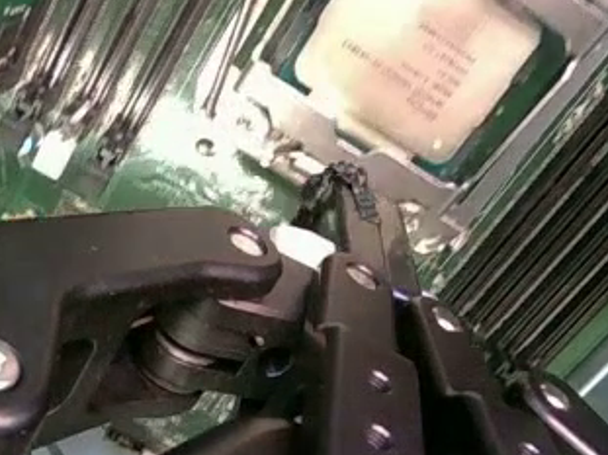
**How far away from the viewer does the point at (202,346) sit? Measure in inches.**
4.4

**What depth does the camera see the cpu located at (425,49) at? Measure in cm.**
17.4

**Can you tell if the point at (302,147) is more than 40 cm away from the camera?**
no

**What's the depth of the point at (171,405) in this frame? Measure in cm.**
11.3

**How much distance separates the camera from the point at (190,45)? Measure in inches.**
7.1

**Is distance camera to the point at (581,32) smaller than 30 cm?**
yes

